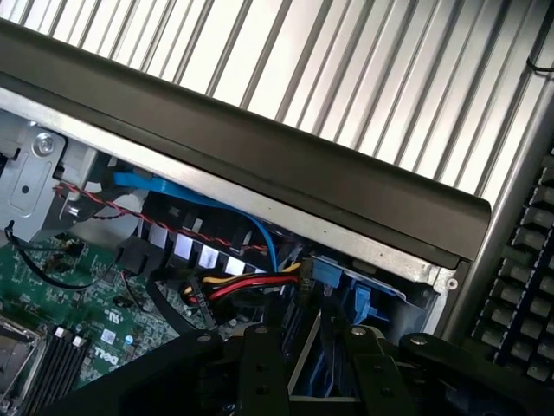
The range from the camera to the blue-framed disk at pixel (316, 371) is 20.4 centimetres.
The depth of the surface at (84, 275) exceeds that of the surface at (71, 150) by 8.3 centimetres.
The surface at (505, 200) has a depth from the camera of 31.0 centimetres.
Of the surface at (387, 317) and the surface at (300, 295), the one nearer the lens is the surface at (300, 295).
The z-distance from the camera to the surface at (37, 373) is 33.8 centimetres.
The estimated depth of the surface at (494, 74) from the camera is 32.2 centimetres.
